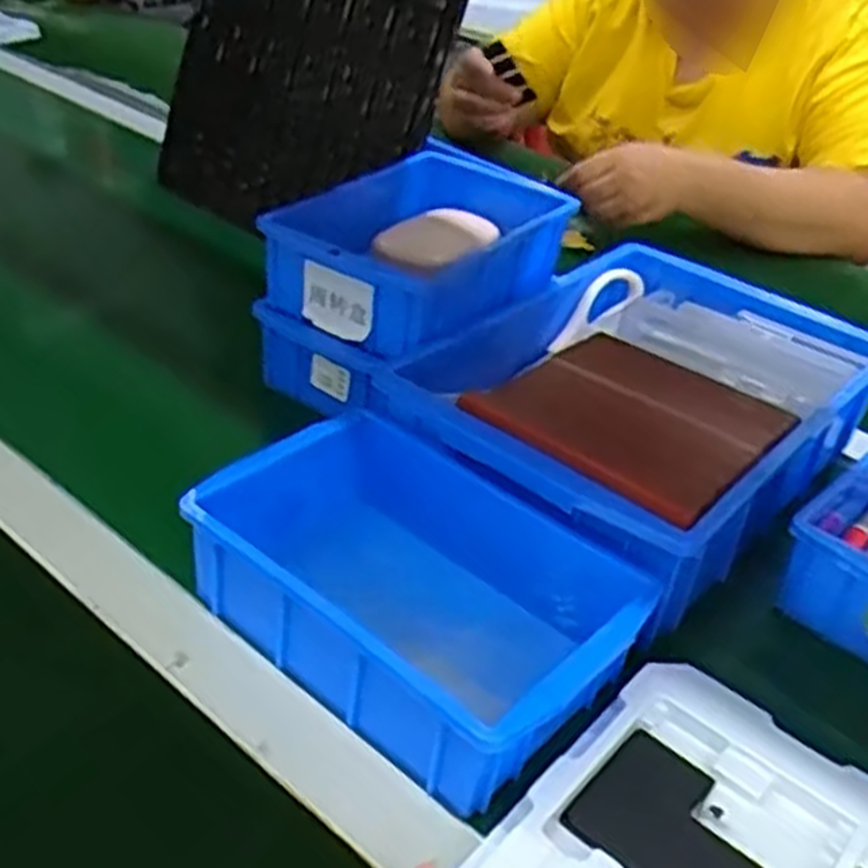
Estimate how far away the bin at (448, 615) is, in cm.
49.3
